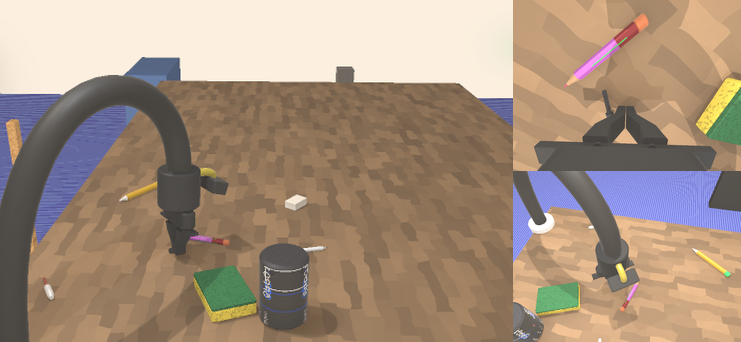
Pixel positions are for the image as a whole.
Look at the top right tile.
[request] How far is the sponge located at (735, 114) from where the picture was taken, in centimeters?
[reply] Close to 10.6cm.
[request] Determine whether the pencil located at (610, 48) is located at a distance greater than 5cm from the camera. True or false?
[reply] True
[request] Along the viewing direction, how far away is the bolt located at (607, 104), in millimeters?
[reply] The bolt located at (607, 104) sits about 118mm away.
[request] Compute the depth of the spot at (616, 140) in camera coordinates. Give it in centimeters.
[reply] Around 14.5cm.
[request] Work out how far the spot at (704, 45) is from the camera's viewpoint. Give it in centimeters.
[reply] Looks like 10.9cm.
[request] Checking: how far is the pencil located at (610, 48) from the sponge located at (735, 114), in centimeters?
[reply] About 14.9cm apart.
